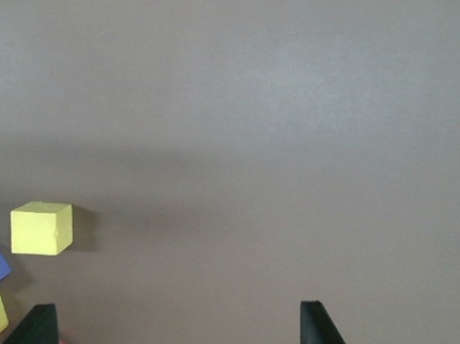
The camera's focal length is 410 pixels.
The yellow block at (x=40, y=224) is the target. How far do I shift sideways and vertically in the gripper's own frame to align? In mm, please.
left by 207 mm and down by 73 mm
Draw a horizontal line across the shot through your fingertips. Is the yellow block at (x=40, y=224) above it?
yes
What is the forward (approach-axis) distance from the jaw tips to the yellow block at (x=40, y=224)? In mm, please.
378 mm
